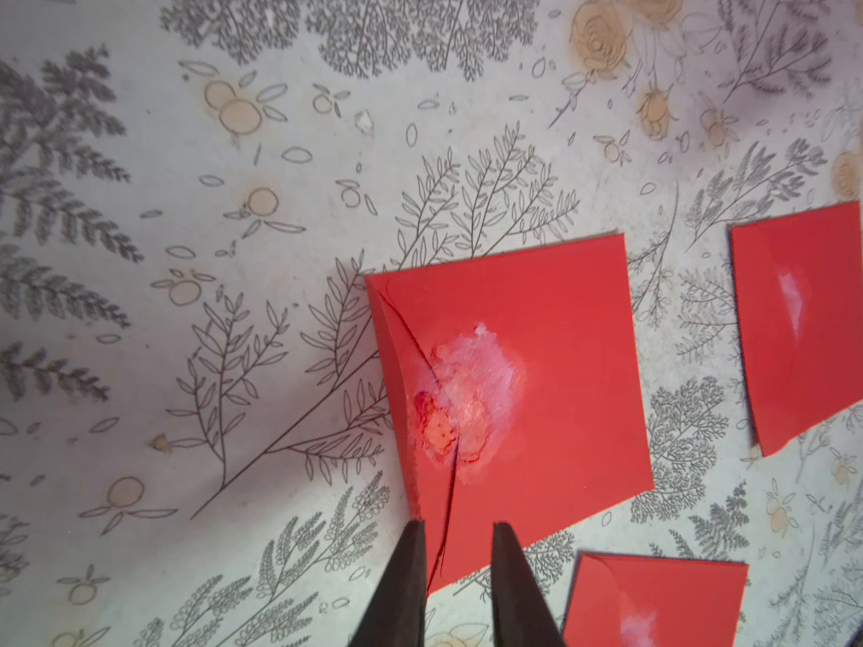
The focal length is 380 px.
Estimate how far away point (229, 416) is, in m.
0.11
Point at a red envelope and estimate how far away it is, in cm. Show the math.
Pixel: (503, 334)
Opposite edges: (494, 256), (541, 539)
Span in pixels = √((541 − 494)² + (539 − 256)²) = 287 px
Actual span ≈ 10.2 cm
Distance from the camera = focal length × actual span / span in pixels = 380 × 10.2 / 287 = 13.5 cm
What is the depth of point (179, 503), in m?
0.11
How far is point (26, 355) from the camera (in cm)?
9.6
